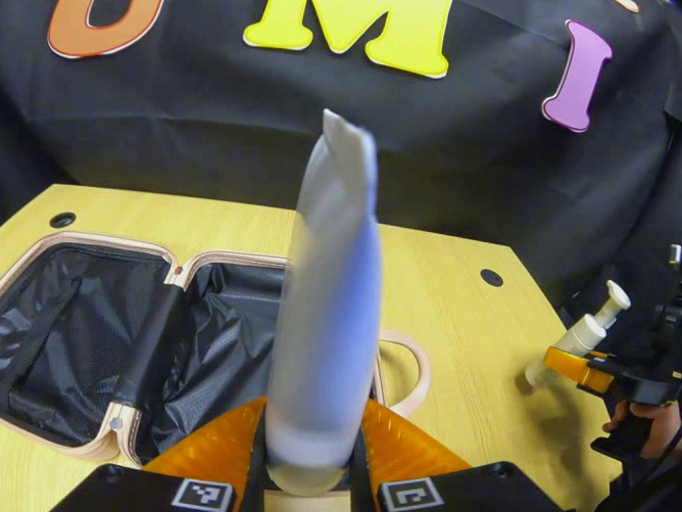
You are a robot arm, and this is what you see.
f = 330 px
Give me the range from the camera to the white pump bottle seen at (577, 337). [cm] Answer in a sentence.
It's 28.1 cm away.
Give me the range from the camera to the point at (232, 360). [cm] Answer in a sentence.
It's 30.7 cm away.
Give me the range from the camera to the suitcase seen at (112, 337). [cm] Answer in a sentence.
It's 25.2 cm away.
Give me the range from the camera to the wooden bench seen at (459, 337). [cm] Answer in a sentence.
It's 43.5 cm away.
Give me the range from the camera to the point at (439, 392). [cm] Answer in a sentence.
It's 34.7 cm away.
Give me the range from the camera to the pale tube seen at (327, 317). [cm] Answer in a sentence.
It's 7.8 cm away.
